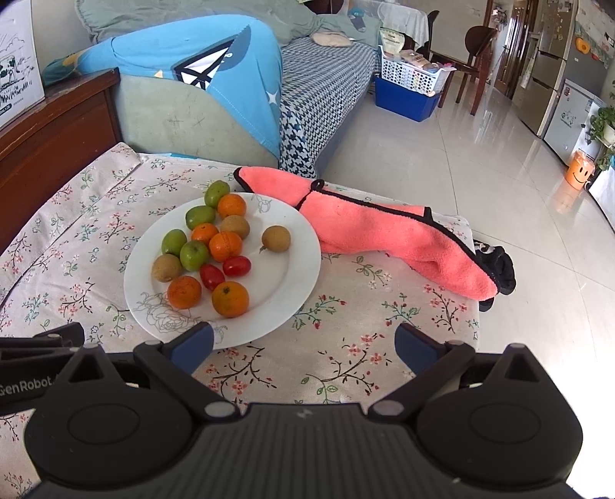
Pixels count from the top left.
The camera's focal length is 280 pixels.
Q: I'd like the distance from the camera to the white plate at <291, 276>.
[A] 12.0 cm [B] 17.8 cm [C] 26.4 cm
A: [C]
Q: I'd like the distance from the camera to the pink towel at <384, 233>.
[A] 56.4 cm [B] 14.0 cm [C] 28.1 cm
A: [C]
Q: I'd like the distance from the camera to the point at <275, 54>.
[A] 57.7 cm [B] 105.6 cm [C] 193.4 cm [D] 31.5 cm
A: [D]
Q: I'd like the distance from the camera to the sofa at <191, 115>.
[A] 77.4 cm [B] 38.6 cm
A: [B]
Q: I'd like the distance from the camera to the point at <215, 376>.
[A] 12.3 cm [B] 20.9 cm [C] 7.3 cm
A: [B]
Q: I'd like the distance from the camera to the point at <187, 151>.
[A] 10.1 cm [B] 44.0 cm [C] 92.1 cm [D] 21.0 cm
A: [B]
